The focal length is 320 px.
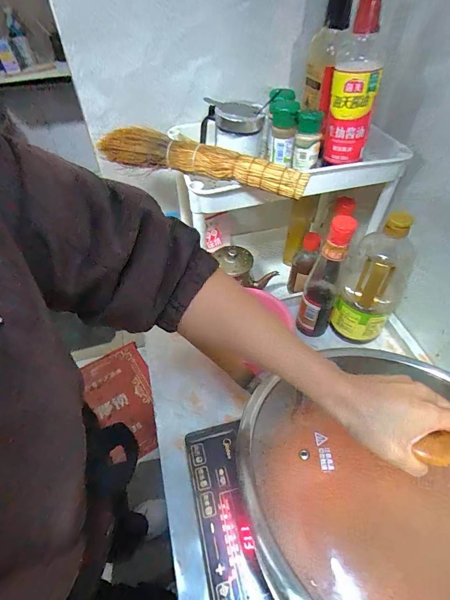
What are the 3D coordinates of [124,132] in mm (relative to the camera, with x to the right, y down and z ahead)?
(-141, -235, 448)

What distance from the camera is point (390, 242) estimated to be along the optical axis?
0.512 metres

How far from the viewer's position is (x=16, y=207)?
0.190m

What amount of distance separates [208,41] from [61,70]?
105.8 cm

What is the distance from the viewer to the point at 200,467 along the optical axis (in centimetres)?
44.0

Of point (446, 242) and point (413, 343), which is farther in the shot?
point (413, 343)

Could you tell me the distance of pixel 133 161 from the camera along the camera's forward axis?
1.509ft

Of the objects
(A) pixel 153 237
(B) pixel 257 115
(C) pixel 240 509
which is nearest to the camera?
(A) pixel 153 237

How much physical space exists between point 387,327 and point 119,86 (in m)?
0.636

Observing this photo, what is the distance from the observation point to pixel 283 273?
0.773 metres

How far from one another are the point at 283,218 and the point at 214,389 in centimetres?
38.7

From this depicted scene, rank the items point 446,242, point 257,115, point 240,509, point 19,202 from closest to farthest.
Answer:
point 19,202 → point 240,509 → point 257,115 → point 446,242

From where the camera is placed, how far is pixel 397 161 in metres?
0.481

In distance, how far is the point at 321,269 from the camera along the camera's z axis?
24.46 inches

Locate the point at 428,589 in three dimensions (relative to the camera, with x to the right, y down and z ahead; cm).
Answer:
(21.4, 30.4, 33.6)

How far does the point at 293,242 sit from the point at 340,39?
1.168ft

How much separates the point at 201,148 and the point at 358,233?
0.329m

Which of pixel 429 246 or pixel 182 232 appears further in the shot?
pixel 429 246

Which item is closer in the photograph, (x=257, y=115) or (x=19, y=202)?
(x=19, y=202)

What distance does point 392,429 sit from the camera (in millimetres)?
274

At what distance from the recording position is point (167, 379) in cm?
56.5

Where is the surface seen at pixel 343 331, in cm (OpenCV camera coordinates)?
(22.6, 6.0, 61.1)

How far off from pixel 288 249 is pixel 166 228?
50.6cm
